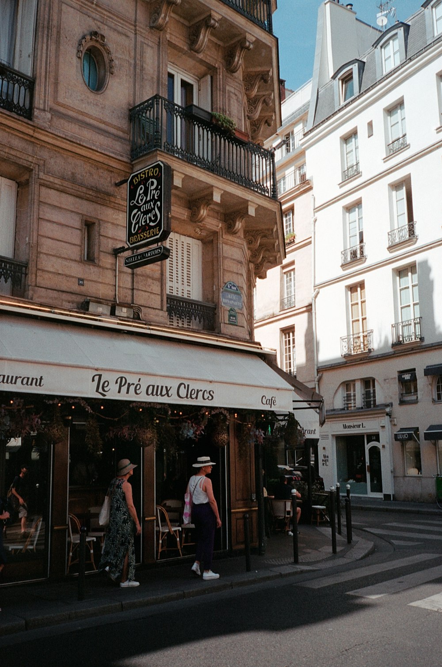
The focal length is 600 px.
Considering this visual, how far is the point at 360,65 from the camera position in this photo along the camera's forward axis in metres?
27.9

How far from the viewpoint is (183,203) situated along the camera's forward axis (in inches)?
464

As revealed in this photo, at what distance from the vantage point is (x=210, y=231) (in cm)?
1245

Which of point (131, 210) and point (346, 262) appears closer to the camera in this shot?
point (131, 210)

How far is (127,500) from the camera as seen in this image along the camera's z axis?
27.2 ft

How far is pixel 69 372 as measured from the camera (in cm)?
779

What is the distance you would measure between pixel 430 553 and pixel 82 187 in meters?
8.87

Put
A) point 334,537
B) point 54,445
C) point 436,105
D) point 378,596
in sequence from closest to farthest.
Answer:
point 378,596 < point 54,445 < point 334,537 < point 436,105

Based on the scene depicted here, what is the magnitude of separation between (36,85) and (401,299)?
18063 millimetres

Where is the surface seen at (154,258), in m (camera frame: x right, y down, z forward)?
(-1.05, -1.18, 9.41)

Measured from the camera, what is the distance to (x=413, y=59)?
24.1m

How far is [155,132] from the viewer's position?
10773 millimetres

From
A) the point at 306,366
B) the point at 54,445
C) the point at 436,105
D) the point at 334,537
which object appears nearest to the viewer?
the point at 54,445

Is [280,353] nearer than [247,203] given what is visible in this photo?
No

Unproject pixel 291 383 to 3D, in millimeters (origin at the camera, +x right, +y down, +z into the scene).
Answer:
(1590, 1133, 13562)

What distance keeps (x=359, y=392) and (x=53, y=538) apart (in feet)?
62.3

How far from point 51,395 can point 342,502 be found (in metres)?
16.2

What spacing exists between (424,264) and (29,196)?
56.9ft

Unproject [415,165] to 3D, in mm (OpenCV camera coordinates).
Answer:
(7765, -6713, 23891)

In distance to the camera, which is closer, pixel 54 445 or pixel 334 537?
pixel 54 445

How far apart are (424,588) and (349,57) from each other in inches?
1166

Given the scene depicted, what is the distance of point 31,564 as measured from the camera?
28.2 feet

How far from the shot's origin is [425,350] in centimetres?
2255
